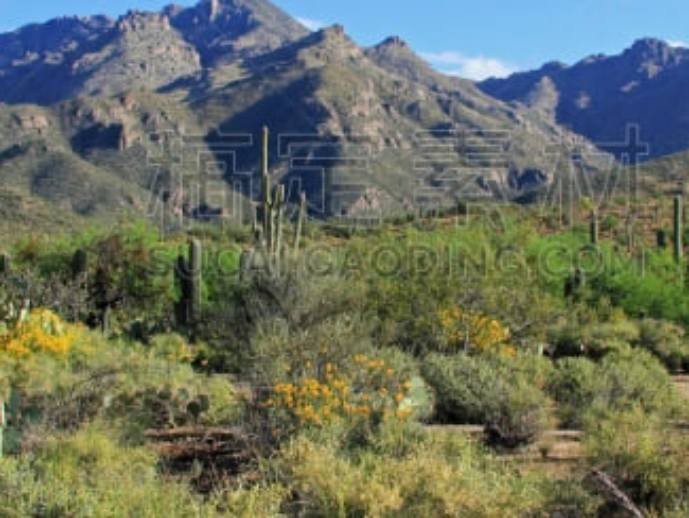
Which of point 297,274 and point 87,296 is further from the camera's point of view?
point 87,296

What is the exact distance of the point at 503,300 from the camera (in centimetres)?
1936

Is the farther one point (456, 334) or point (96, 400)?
point (456, 334)

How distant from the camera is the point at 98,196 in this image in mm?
67027

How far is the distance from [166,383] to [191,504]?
22.4 feet

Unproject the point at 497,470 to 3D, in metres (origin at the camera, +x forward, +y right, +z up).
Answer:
(8.83, 1.29, -1.77)

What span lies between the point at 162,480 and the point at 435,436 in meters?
2.45

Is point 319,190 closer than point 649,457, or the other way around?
point 649,457

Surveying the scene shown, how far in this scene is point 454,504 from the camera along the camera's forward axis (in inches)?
279

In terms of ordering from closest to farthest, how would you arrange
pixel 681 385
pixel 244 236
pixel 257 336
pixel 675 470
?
pixel 675 470 < pixel 257 336 < pixel 681 385 < pixel 244 236

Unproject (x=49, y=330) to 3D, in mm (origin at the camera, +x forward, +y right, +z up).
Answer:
(16789, -4628, -1105)

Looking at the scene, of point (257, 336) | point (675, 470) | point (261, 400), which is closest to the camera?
point (675, 470)

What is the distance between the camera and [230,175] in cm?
7691

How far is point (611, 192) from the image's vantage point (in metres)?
59.6

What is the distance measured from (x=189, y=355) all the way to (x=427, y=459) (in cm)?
976

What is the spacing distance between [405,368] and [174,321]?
1025 cm

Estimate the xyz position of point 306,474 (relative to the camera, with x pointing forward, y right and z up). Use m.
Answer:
(7.75, -0.27, -1.57)

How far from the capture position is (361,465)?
789cm

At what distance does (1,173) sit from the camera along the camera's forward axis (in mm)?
69091

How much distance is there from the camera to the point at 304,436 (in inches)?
367

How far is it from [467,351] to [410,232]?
43.8ft

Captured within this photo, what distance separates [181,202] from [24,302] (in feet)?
173

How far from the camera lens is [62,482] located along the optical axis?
6654 mm
